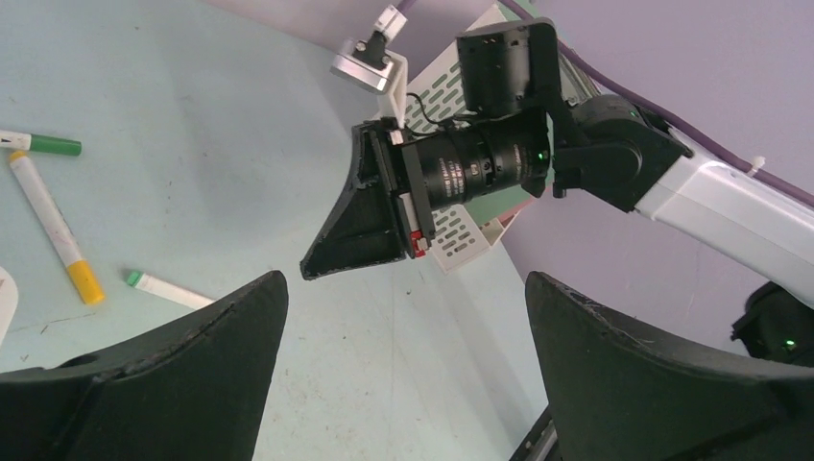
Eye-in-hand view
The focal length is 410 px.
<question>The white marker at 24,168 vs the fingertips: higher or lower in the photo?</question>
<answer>higher</answer>
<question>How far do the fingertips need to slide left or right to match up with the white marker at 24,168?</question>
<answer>left by 27.2 centimeters</answer>
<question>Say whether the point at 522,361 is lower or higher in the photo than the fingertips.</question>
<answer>lower</answer>
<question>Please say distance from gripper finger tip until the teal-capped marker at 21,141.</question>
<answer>33.0 centimeters</answer>
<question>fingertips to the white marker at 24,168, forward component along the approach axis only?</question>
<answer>14.0 centimeters</answer>
